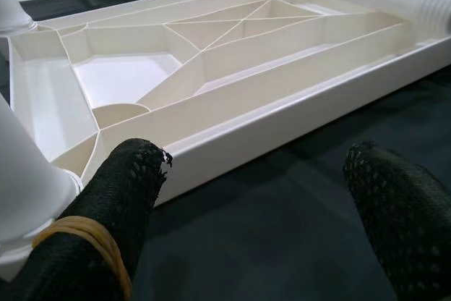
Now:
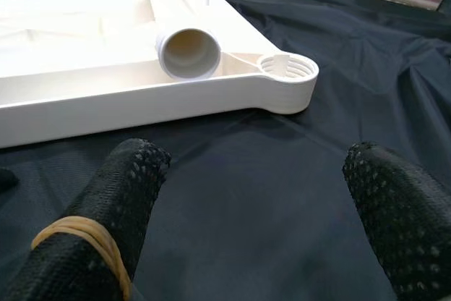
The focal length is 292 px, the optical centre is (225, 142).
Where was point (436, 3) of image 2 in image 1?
out of view
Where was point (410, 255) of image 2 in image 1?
on the gripper
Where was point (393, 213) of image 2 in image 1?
on the gripper
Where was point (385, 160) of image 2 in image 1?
on the gripper
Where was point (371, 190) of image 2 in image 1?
on the gripper
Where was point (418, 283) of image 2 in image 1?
on the gripper
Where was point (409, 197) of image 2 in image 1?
on the gripper
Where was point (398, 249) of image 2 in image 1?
on the gripper
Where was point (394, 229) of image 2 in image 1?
on the gripper
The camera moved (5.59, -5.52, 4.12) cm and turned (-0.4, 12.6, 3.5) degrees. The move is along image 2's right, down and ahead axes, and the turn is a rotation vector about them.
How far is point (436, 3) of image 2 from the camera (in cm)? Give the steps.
Match in image 1: out of view, so can't triangulate
Depth by eye ≈ 46.2 cm
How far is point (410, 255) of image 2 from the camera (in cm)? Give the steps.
Match in image 1: it moves with the camera, so can't triangulate
Depth by eye ≈ 6.4 cm
